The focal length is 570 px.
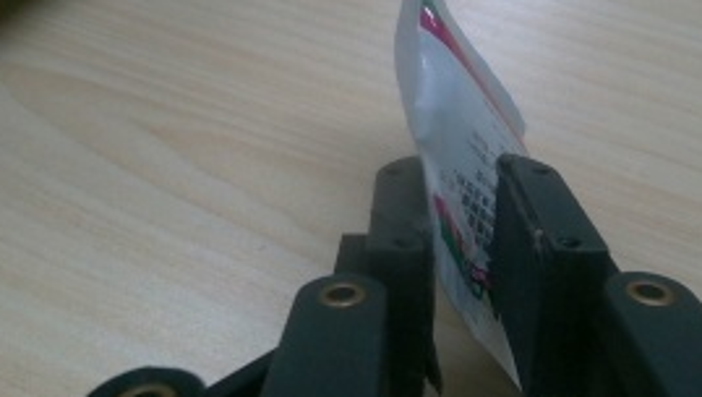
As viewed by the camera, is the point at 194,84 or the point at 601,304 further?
the point at 194,84

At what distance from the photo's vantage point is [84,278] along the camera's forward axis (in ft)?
0.437

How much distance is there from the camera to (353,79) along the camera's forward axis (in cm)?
17.2

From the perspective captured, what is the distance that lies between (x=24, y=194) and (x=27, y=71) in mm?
44

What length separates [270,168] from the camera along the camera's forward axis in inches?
5.97

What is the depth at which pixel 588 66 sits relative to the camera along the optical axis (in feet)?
0.588

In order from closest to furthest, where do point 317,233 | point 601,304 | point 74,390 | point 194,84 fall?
point 601,304 < point 74,390 < point 317,233 < point 194,84

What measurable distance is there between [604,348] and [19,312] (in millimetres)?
117

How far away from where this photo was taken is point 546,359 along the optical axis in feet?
0.251

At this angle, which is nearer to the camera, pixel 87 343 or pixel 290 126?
pixel 87 343

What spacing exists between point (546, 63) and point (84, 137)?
13.9 cm

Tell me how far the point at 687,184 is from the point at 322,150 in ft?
0.340

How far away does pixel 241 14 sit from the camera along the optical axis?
0.615ft

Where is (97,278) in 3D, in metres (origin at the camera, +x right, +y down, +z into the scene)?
(-0.056, 0.017, 0.133)

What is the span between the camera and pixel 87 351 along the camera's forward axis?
124 mm

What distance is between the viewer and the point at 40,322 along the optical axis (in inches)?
5.01

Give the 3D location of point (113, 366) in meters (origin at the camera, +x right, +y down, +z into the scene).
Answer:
(-0.048, 0.034, 0.122)

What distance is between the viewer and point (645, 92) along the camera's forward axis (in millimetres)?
173

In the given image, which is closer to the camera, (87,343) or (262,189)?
(87,343)

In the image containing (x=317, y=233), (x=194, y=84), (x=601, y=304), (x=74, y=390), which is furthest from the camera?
(x=194, y=84)

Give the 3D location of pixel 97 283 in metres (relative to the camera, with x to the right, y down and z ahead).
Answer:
(-0.055, 0.018, 0.132)

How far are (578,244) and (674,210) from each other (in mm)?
94
